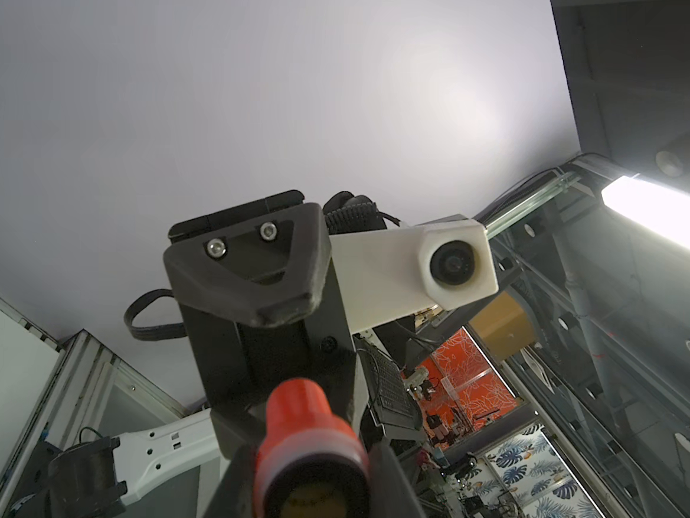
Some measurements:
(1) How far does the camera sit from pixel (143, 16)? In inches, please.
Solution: 19.7 inches
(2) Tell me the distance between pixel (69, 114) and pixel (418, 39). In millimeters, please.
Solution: 523 millimeters
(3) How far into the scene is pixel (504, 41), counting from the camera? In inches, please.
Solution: 25.2 inches
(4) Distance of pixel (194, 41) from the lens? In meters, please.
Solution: 0.531 meters
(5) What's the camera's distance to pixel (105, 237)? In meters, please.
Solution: 0.626 meters
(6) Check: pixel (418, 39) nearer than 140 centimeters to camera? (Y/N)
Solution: Y
